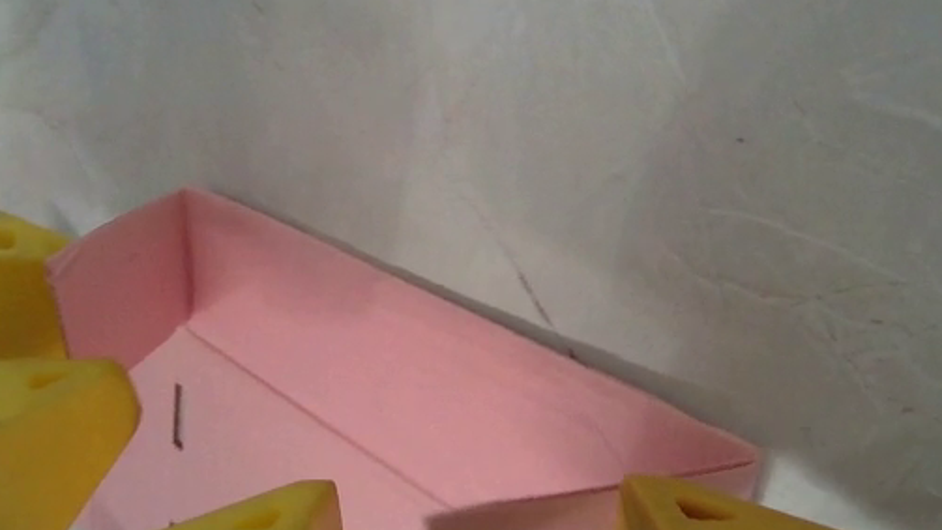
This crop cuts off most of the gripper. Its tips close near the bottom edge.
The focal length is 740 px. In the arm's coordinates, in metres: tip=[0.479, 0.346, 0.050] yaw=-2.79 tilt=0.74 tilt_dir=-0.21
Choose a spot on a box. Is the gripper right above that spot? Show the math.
Box: at (362, 371)
Where the gripper would land: (476, 519)
Error right in the image ~ -0.052 m
Error up in the image ~ 0.004 m
Image right, in the arm's axes = (cos(yaw), sin(yaw)) = (cos(-2.79), sin(-2.79)) = (-0.939, -0.344)
Image up, in the arm's axes = (-sin(yaw), cos(yaw)) = (0.344, -0.939)
Move = error right * image right + error up * image up = -0.052 * (-0.939, -0.344) + 0.004 * (0.344, -0.939) = (0.050, 0.014) m
Goal = tip + move = (0.479, 0.346) + (0.050, 0.014) = (0.529, 0.360) m
Length of the move = sqrt(0.050**2 + 0.014**2) = 0.052 m
Lined up (within 0.02 m)? 0.052 >= 0.02, so no
